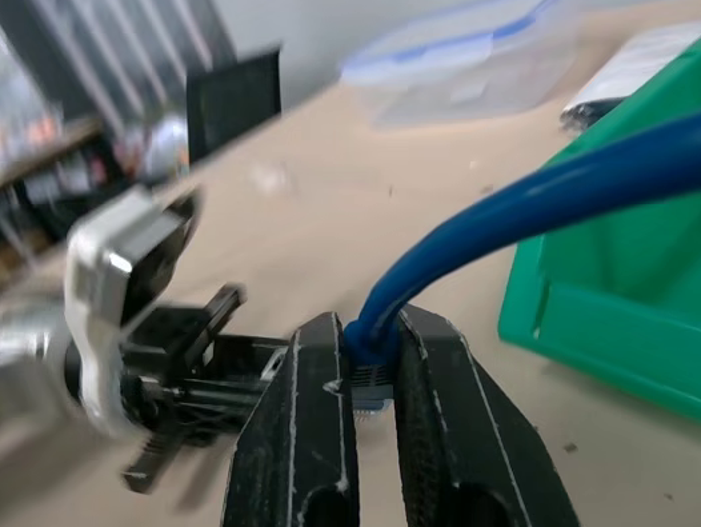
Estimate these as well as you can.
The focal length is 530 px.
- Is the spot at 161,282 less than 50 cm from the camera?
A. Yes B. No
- A. Yes
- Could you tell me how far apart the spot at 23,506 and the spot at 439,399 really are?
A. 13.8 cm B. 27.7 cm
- B. 27.7 cm
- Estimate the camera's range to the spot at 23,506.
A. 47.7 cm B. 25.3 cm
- B. 25.3 cm
